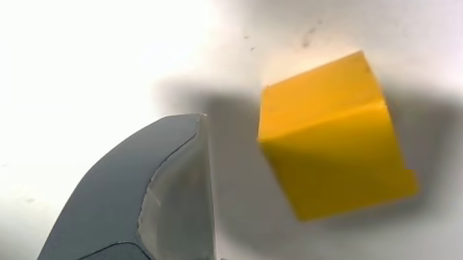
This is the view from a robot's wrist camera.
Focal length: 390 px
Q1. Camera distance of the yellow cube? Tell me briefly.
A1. About 118 mm from the camera.

